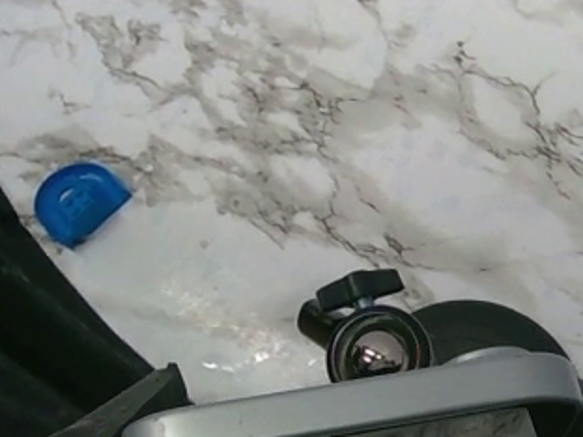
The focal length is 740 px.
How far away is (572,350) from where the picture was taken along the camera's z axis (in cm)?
33.0

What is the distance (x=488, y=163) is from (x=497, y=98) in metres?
0.039

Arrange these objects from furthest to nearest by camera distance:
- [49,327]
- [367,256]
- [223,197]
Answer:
[223,197] → [367,256] → [49,327]

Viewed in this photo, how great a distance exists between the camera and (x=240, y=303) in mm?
399

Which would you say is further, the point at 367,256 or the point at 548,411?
the point at 367,256

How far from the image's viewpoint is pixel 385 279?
202 millimetres

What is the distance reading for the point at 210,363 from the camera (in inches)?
15.42

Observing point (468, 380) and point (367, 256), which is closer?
point (468, 380)

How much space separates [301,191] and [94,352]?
230mm

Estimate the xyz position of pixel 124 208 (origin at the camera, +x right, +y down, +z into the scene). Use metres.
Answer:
(-0.096, -0.005, 0.448)

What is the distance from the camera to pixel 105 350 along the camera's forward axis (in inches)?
7.71

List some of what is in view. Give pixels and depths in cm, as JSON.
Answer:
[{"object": "blue cap", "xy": [83, 198], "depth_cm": 43.9}]

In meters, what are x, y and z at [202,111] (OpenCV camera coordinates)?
(-0.051, -0.063, 0.457)

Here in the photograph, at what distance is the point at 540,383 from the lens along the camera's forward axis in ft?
0.342

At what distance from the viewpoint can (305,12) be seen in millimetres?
460

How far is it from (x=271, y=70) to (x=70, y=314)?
0.927 ft

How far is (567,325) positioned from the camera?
336 millimetres

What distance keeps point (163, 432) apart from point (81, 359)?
0.095m
